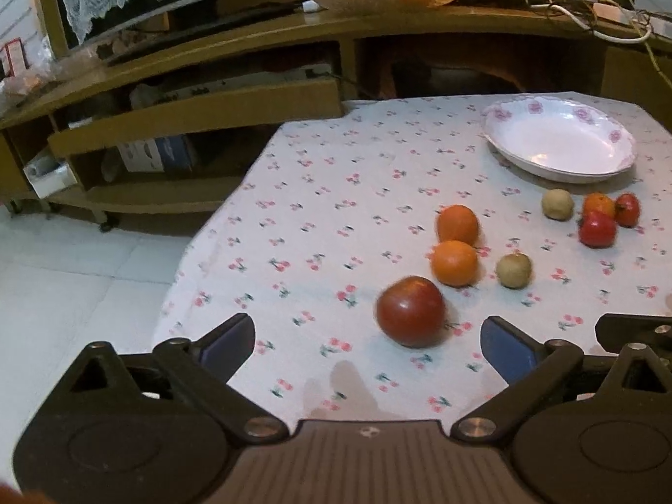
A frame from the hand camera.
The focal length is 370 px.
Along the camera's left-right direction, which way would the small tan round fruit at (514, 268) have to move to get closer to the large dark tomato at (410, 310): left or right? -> left
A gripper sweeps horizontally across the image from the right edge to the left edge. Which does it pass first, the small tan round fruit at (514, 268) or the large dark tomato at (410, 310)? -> the small tan round fruit
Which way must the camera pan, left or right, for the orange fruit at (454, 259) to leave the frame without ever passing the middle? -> left
